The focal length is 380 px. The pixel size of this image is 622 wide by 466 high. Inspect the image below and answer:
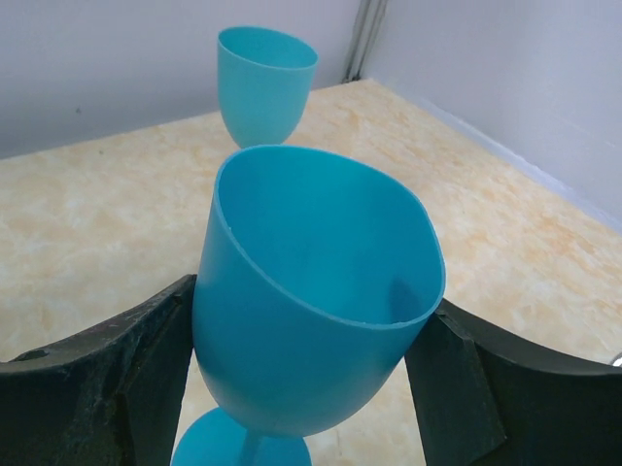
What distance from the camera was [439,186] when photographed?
522 mm

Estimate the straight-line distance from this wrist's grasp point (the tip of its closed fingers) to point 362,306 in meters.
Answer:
0.03

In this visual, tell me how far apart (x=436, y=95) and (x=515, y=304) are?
0.44m

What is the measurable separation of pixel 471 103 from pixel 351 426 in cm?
57.7

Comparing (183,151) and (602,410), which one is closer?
(602,410)

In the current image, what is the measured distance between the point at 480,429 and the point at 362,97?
65.1cm

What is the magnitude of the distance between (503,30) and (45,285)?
2.202 ft

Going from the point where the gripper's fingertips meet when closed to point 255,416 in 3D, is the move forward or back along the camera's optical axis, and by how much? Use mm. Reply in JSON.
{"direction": "back", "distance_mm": 36}

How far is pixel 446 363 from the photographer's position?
103 millimetres

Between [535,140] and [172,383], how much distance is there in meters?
0.65

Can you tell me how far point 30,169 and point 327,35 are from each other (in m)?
0.52

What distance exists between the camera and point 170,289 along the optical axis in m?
0.13

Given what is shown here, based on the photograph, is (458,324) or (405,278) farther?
(405,278)

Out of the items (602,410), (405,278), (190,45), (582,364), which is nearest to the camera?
(602,410)

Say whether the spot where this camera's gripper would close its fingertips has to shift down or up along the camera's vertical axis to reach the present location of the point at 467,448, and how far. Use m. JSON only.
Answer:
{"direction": "down", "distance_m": 0.030}

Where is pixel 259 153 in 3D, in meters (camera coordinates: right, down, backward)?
(-0.018, -0.029, -0.132)

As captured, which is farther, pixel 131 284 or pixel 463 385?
pixel 131 284

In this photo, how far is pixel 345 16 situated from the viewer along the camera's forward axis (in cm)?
67.8

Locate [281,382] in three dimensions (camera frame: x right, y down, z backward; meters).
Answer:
(-0.008, 0.038, -0.099)

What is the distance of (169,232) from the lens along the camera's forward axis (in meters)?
0.37

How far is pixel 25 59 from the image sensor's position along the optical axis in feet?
1.32

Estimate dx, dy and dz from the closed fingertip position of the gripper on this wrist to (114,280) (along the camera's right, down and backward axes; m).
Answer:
(-0.162, 0.017, -0.169)

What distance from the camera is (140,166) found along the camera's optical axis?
1.385 feet

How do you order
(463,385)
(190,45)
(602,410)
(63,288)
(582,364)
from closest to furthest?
(602,410) < (582,364) < (463,385) < (63,288) < (190,45)

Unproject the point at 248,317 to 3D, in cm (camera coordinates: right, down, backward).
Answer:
(-1.5, 2.0, -9.2)

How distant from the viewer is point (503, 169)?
1.952 ft

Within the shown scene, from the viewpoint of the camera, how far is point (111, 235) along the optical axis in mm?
349
